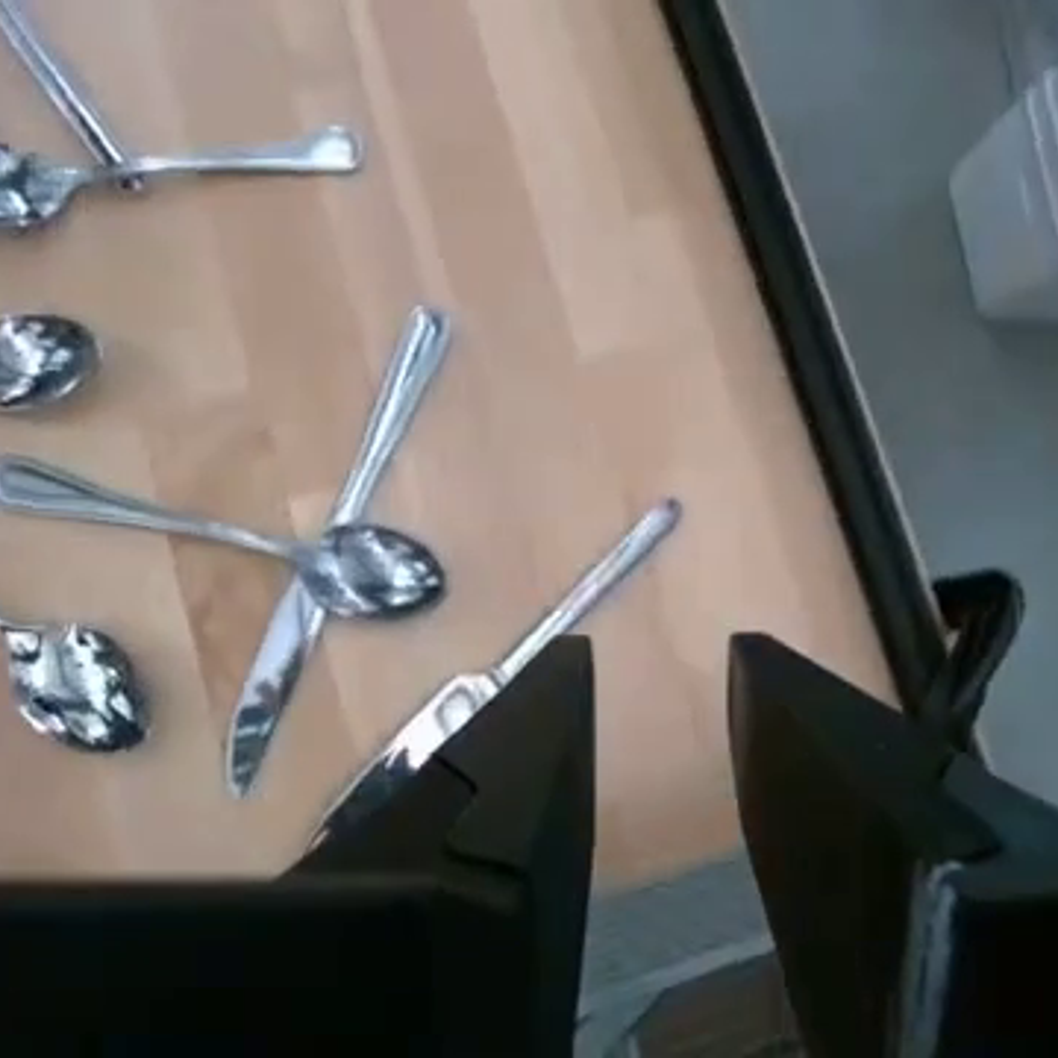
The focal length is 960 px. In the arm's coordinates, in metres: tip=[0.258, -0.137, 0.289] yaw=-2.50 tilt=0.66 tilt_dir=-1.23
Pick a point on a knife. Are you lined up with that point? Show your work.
Knife: pixel (286, 653)
Spot straight below the gripper: (428, 756)
Gap right in the picture ≈ -0.058 m
Gap up in the picture ≈ 0.038 m
Picture right, in the arm's axes = (cos(yaw), sin(yaw)) = (cos(-2.50), sin(-2.50)) = (-0.801, -0.598)
Picture up, in the arm's axes = (-sin(yaw), cos(yaw)) = (0.598, -0.801)
Move = gap right · picture right + gap up · picture up = -0.058 · (-0.801, -0.598) + 0.038 · (0.598, -0.801) = (0.069, 0.004) m
New position = tip + move = (0.258, -0.137) + (0.069, 0.004) = (0.327, -0.133) m
Distance to move = √(0.069² + 0.004²) = 0.069 m
Lined up (within 0.02 m)? 0.069 ≥ 0.02, so no
